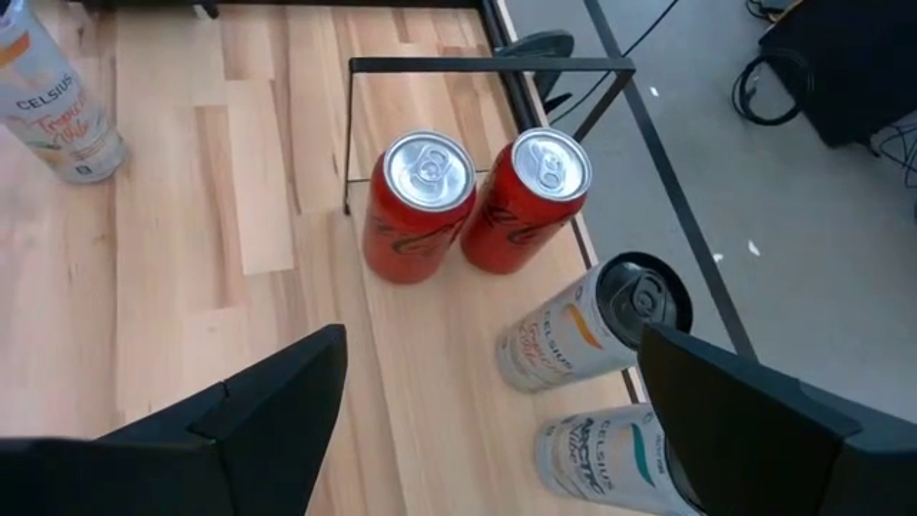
Question: The red can at x=536, y=187, left of the hand or right of it?
Answer: right

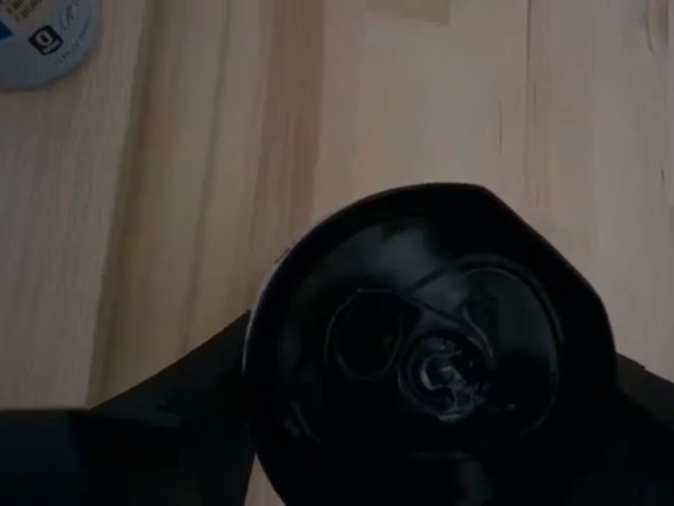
Question: The can, left of the hand or right of it?
Answer: left

